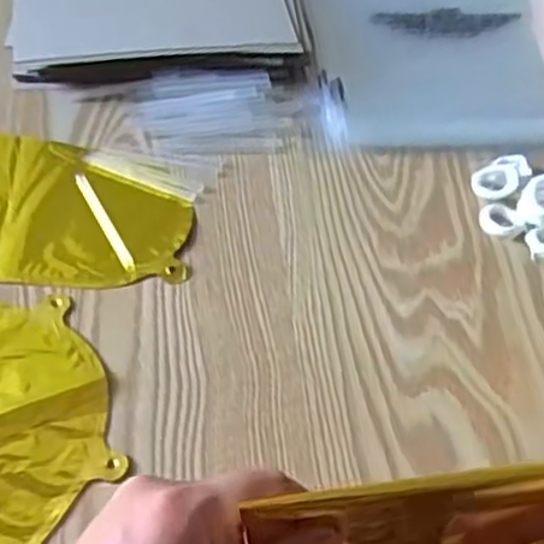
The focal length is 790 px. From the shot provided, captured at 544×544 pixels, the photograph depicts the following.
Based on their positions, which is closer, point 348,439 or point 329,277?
point 348,439

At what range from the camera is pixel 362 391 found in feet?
1.393

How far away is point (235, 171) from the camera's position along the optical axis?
1.728ft

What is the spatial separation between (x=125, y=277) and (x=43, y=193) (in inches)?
3.52

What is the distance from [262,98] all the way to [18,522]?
324mm

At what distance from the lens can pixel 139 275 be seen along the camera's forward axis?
0.466 meters

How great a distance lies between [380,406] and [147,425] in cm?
12.3

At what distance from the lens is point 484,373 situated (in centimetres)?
43.6

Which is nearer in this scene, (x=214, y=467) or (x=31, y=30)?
(x=214, y=467)

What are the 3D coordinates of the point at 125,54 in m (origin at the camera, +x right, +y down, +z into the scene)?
(-0.105, -0.155, 0.576)

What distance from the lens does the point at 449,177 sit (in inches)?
20.86

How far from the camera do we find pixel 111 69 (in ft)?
1.877

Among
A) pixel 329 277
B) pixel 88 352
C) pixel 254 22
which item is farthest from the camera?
pixel 254 22

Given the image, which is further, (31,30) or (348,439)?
(31,30)

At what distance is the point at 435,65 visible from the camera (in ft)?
2.052

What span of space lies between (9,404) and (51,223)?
0.131 m

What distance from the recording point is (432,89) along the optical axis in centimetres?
62.7

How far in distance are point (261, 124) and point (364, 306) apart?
0.530 ft

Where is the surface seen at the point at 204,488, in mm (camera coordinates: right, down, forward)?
(-22, 71, 258)

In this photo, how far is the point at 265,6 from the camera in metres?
0.597

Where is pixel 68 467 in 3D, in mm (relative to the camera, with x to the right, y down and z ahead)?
(-100, 96, 384)

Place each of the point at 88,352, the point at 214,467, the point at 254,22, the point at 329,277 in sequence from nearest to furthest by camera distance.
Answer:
the point at 214,467 < the point at 88,352 < the point at 329,277 < the point at 254,22

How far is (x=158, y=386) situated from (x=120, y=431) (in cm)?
3.2
